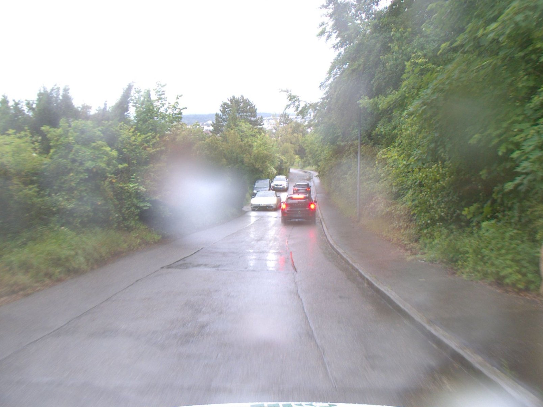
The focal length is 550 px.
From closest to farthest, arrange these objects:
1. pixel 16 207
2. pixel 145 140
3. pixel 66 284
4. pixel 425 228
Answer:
1. pixel 66 284
2. pixel 16 207
3. pixel 425 228
4. pixel 145 140

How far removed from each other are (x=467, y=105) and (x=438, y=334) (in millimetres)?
5185

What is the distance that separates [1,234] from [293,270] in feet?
17.5

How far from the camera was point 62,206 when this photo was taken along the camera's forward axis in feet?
36.5

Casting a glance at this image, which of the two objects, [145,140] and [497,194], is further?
[145,140]

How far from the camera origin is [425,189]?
1325 cm

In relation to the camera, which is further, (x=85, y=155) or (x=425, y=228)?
(x=425, y=228)

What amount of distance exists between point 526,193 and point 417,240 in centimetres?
381

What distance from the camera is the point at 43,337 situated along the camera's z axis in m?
5.61

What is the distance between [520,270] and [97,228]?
8.56 m

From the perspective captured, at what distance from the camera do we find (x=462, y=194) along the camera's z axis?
1184cm

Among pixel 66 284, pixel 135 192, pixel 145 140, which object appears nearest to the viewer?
pixel 66 284

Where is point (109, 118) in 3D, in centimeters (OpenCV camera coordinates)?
(-559, -281, 1887)

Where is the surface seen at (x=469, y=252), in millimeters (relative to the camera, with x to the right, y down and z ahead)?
(3477, 824, 9676)

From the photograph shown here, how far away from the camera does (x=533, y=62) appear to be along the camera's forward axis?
900 centimetres

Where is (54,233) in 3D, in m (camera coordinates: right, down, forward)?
(-4.00, 0.52, 10.04)

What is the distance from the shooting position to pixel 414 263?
35.0 feet

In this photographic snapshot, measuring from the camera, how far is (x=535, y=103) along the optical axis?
8.28 m

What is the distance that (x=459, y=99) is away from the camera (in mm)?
10422

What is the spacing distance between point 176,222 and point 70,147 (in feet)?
21.4

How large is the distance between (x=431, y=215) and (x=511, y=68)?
5.72 metres

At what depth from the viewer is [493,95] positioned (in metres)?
8.47
